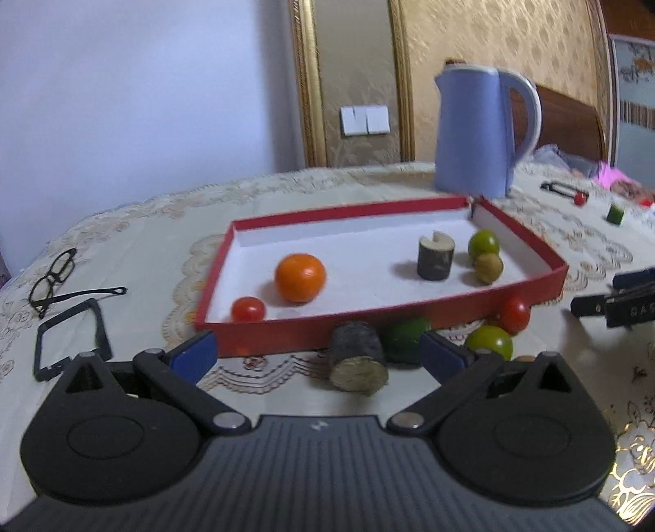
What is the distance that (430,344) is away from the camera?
121mm

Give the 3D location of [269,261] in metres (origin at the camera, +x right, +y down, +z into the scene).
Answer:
(-0.053, 0.003, 0.322)

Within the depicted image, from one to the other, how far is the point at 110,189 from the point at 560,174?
1.35 m

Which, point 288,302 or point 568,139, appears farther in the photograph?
point 568,139

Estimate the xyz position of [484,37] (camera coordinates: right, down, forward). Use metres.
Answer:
(0.761, -1.020, 0.974)

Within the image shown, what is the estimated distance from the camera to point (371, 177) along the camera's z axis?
604 millimetres

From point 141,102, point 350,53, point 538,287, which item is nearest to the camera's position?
point 538,287

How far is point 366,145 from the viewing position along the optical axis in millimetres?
962

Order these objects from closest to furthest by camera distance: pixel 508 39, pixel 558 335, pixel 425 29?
pixel 558 335
pixel 425 29
pixel 508 39

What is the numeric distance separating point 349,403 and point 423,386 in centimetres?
4.8

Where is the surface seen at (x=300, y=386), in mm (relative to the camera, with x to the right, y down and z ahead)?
(-12, 81, 181)

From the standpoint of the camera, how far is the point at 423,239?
0.27 m

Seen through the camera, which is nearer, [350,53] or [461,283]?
[461,283]

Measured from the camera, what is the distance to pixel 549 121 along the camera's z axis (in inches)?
47.46

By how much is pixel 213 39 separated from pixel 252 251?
81.2cm

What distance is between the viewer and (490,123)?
41.0 centimetres

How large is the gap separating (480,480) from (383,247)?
0.976ft

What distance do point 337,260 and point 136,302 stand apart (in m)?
0.22

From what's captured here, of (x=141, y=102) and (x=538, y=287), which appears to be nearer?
(x=538, y=287)

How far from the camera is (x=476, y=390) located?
0.07 meters

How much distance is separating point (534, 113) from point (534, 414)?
512mm

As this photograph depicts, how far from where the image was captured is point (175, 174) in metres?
0.86

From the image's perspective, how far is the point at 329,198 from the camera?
504 millimetres
